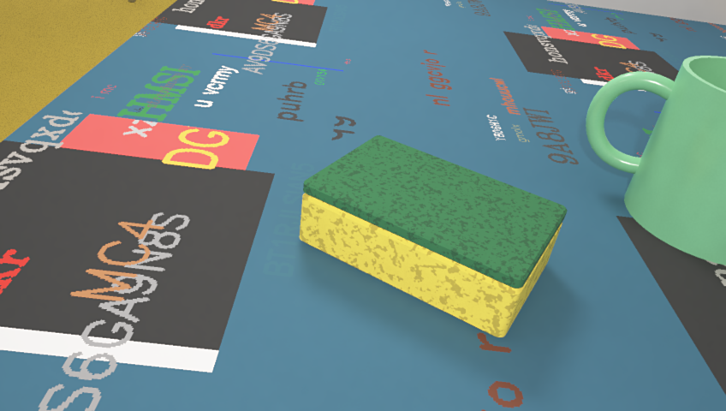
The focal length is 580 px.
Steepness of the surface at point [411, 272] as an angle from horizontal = 90°
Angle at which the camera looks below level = 33°
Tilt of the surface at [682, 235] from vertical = 0°
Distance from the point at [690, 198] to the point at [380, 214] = 16.9 cm
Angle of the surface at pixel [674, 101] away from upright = 0°
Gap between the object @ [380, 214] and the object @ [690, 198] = 7.8 cm
